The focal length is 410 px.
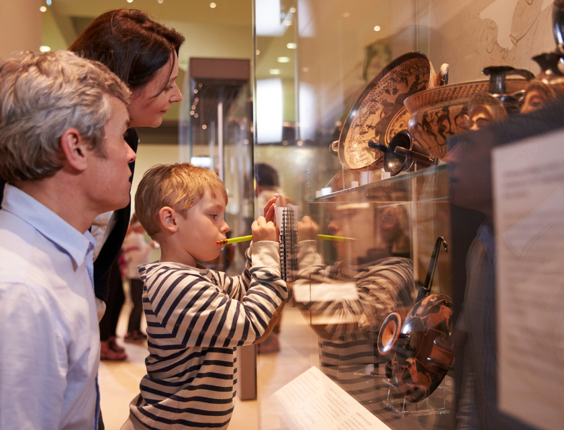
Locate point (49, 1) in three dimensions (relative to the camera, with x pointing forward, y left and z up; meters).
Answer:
(3.60, 2.02, 1.86)

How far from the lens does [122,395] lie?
255cm

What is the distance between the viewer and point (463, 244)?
55cm

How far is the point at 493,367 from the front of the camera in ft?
1.63

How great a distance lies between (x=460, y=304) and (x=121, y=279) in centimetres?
349

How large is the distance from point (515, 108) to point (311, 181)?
2.26 feet

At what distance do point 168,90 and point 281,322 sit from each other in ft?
2.71

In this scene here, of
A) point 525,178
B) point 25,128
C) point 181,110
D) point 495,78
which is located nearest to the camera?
point 525,178

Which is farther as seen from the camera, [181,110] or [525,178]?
[181,110]

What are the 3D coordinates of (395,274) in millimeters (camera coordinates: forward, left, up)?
(829, -228, -119)

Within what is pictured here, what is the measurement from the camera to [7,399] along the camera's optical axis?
1.79 ft

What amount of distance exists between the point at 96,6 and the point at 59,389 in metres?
4.09

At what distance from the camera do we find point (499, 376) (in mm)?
485

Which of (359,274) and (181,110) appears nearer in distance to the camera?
(359,274)

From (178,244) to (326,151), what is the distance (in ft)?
1.47

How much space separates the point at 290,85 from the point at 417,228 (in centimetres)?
66

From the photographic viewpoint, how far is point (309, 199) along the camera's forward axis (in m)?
1.12

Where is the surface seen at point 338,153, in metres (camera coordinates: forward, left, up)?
(1.06, -0.14, 0.16)

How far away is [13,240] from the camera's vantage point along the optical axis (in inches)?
23.5

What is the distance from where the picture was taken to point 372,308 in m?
0.87

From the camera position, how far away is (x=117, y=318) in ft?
11.4

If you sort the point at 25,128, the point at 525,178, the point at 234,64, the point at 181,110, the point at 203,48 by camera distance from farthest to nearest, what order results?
1. the point at 181,110
2. the point at 203,48
3. the point at 234,64
4. the point at 25,128
5. the point at 525,178

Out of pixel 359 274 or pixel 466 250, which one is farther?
pixel 359 274
